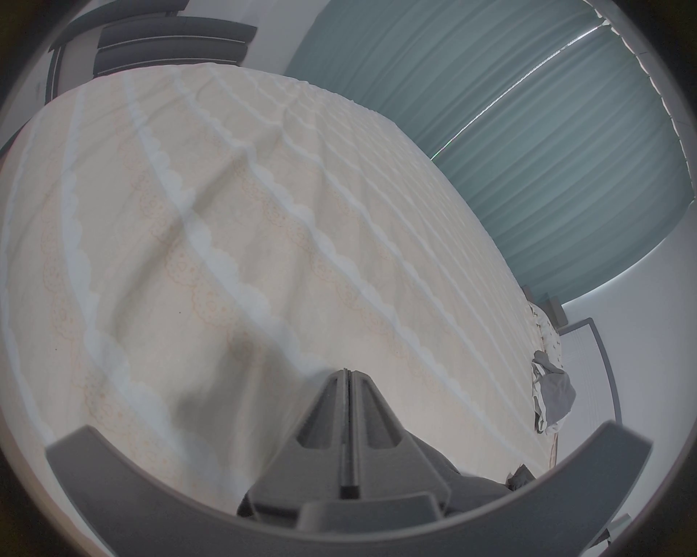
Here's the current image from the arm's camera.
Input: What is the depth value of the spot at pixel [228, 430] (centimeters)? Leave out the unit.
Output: 6.3
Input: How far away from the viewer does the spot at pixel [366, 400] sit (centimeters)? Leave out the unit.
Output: 7.2
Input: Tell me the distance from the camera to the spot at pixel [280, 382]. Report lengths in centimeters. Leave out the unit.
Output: 8.9
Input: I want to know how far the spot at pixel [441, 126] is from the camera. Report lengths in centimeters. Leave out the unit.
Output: 99.6
